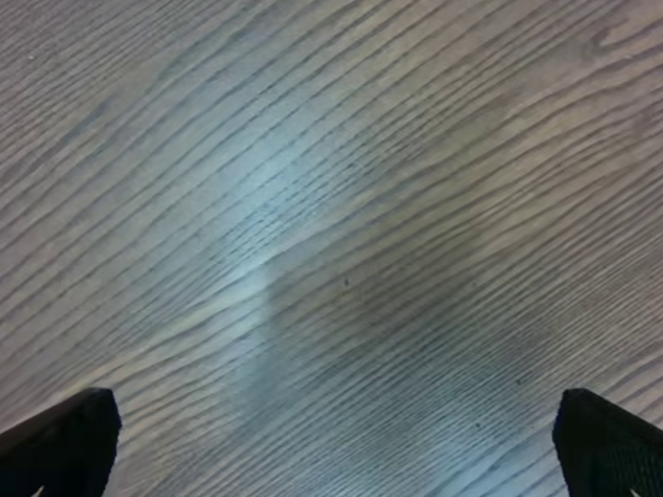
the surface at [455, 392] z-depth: 262 mm
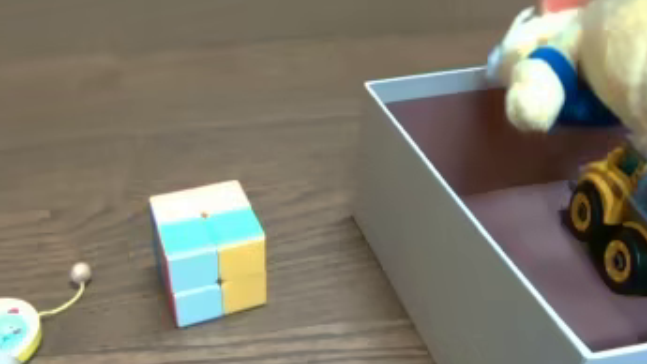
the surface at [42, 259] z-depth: 339 mm
